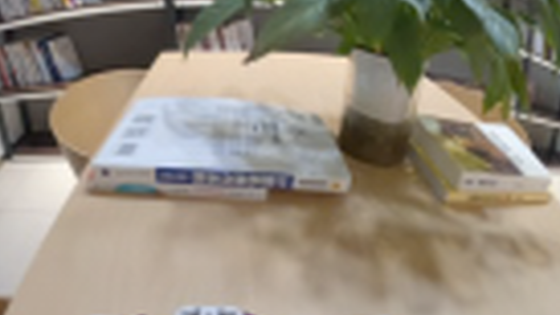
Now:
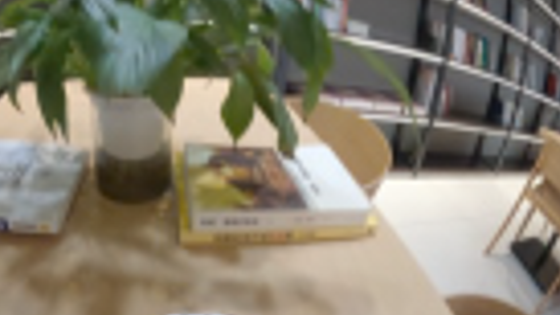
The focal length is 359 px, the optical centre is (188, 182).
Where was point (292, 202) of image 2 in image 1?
[511, 169]
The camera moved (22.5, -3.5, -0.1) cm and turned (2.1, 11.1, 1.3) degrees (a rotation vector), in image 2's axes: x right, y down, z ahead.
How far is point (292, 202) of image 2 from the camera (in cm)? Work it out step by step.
In image 1: (511, 169)
Lens distortion: too large to triangulate
Estimated depth ≈ 37.3 cm
